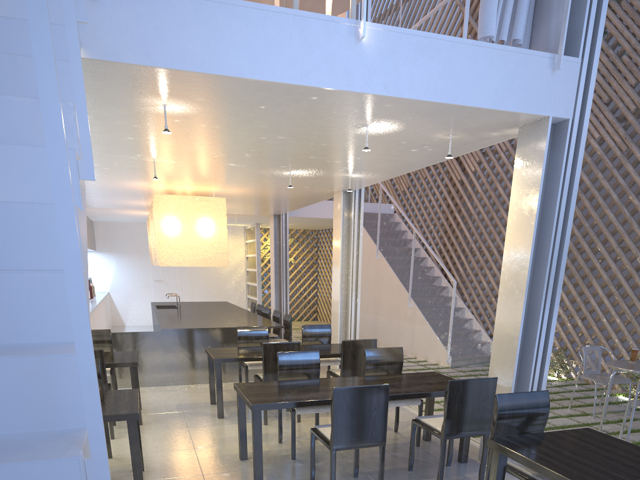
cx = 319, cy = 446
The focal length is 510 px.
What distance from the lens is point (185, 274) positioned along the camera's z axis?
6.65 m

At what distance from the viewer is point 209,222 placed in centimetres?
328

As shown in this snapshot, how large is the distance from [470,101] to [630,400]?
1.51 m

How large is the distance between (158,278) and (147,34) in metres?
5.69

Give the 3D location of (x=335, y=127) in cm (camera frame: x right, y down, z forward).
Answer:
(6, -112, 181)

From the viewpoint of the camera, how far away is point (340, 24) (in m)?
1.37

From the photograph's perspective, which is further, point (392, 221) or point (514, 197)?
point (392, 221)

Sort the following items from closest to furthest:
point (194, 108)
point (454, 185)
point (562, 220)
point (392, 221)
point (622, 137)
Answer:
point (194, 108), point (562, 220), point (622, 137), point (454, 185), point (392, 221)

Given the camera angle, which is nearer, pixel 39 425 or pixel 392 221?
pixel 39 425

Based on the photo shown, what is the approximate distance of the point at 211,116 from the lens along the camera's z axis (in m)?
1.70

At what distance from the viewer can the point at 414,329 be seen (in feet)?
14.8

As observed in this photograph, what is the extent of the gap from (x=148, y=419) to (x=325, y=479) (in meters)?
1.20

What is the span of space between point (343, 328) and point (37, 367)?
3205mm

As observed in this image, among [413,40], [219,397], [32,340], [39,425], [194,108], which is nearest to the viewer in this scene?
[39,425]

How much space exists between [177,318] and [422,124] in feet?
8.56

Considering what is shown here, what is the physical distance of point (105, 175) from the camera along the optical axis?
2.87 meters

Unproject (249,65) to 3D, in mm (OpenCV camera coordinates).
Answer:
(-184, -989, 1335)

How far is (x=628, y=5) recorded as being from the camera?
3077 mm

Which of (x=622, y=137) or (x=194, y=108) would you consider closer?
(x=194, y=108)

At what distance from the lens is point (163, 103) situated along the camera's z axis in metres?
1.56

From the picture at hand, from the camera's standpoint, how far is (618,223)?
3.31 m

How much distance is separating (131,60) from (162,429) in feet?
5.11

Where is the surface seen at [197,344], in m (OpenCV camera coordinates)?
(-0.81, -0.68, 3.38)
